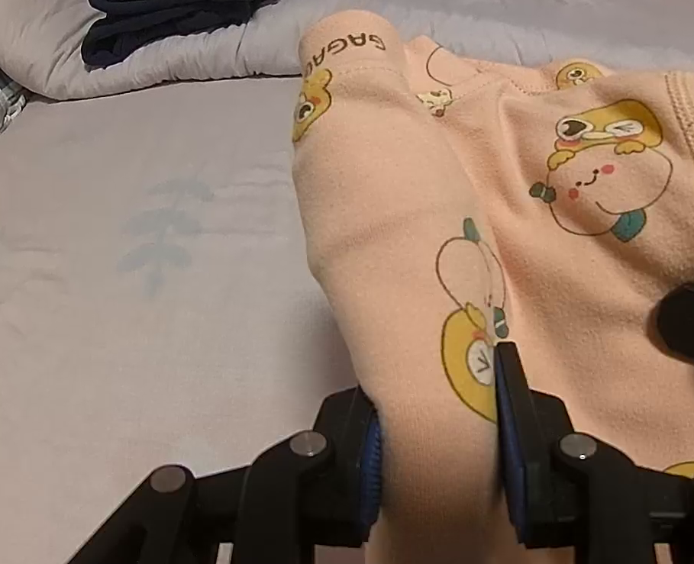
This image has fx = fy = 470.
Quick one: depth of the bed at (89, 289), in centimetres? A rough figure will do. Number only. -> 33
How far is it from the bed at (89, 289) over to the spot at pixel (175, 185), in centimetres? A rough figure will do. Number only. -> 13
Measure the straight-line distance from the spot at pixel (595, 328) to the spot at pixel (644, 204). Answer in centimetres. A rough figure will do. Number only. -> 4
How far away from the viewer does the spot at pixel (494, 53) sit, in centimetres? A rough figure will do. Number only. -> 48
